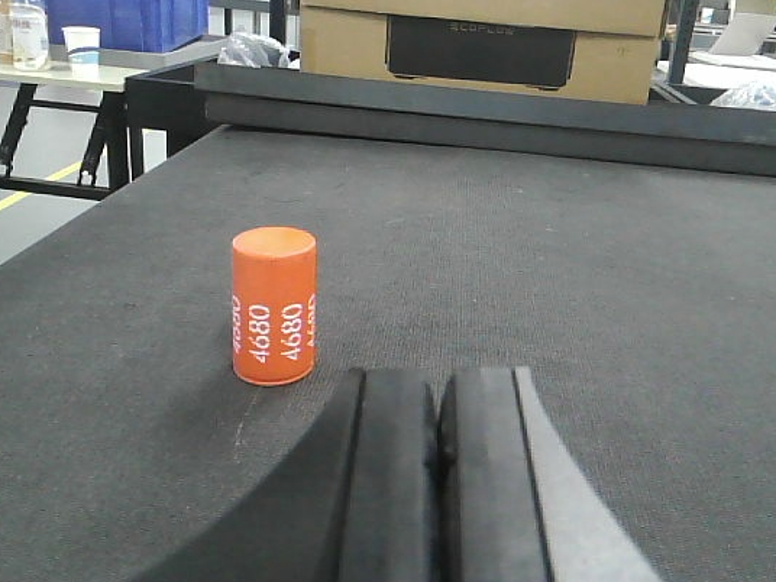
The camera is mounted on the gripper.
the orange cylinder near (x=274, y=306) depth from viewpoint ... 15in
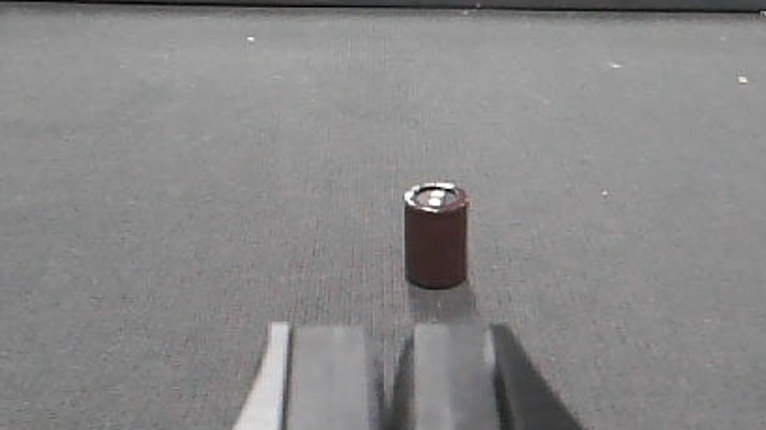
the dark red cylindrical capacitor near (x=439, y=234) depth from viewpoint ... 16in
